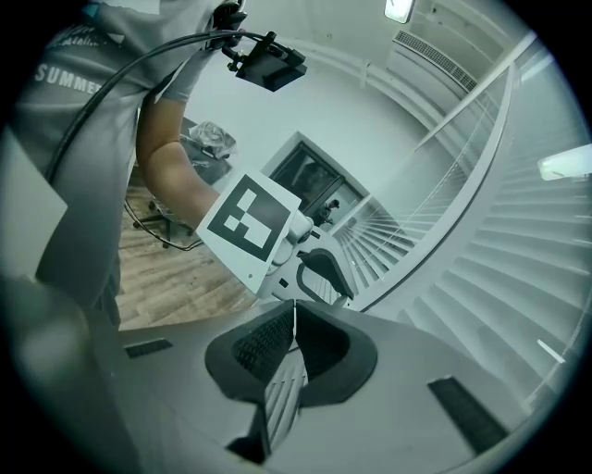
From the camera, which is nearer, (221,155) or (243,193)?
(243,193)

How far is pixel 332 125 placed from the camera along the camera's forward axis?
1.468 meters

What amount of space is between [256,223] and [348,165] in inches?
66.61

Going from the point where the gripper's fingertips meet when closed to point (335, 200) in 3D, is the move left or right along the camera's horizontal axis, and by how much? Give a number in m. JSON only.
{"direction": "right", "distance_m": 0.567}

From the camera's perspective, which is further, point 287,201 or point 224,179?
point 224,179

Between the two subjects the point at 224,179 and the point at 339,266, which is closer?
the point at 339,266

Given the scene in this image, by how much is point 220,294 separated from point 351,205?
199.6cm

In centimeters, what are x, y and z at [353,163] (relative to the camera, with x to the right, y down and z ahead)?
(67.2, -81.8, 145.1)

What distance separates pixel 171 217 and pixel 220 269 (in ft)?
2.774

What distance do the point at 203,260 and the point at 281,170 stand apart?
5.440ft

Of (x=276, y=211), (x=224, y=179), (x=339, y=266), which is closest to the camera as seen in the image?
(x=276, y=211)

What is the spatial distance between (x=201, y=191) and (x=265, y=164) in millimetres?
1798

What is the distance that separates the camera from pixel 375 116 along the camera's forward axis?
1.308m

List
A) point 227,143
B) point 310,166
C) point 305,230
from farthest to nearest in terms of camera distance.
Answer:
point 310,166 → point 227,143 → point 305,230

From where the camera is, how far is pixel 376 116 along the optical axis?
1301 millimetres

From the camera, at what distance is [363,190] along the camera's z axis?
1540 millimetres

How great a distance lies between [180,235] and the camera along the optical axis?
4.772ft

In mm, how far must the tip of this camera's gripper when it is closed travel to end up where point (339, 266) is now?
101

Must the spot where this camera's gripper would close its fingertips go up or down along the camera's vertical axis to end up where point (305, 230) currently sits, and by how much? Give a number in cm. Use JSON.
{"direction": "up", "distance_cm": 5.6}

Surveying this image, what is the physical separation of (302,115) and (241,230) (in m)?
2.157

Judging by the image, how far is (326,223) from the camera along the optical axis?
1.972 metres

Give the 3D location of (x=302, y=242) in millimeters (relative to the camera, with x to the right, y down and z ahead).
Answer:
(9, 10, 170)

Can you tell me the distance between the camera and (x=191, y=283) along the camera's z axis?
3.867 ft

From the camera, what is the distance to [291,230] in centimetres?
14.3

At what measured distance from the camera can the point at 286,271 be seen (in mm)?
157

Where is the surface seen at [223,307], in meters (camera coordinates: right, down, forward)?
(-0.756, 0.772, 1.256)

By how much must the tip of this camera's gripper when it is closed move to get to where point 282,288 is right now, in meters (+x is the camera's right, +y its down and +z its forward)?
(-0.008, 0.010, 0.047)
